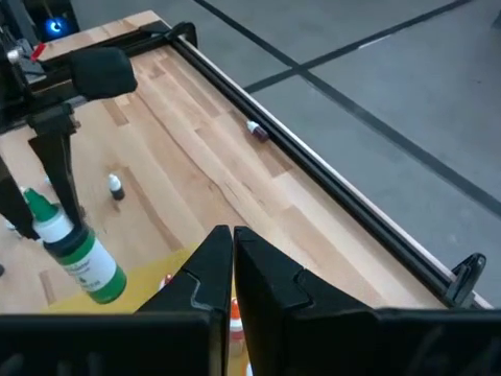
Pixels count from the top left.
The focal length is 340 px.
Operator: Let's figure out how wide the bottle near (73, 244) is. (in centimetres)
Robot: approximately 3.3 centimetres
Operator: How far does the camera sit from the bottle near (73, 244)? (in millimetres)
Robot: approximately 252 millimetres
